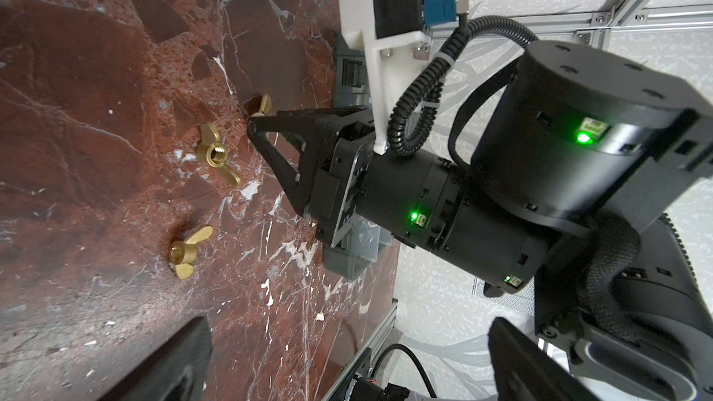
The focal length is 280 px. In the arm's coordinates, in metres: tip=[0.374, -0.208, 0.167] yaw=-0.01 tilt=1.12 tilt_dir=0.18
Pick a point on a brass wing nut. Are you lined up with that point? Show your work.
Brass wing nut: at (210, 150)
Spot straight below the gripper: (117, 233)
Offset right in the image ≈ 0.058 m
Offset up in the image ≈ 0.036 m
Image right, in the arm's axes = (cos(yaw), sin(yaw)) = (cos(-0.01), sin(-0.01)) = (1.000, -0.010)
Image up, in the arm's axes = (-sin(yaw), cos(yaw)) = (0.010, 1.000)
Move = offset right × image right + offset up × image up = 0.058 × (1.000, -0.010) + 0.036 × (0.010, 1.000) = (0.058, 0.035) m
Goal = tip + move = (0.374, -0.208) + (0.058, 0.035) = (0.432, -0.173) m
Distance to move = √(0.058² + 0.035²) = 0.068 m
Lined up (within 0.02 m)? 0.068 ≥ 0.02, so no
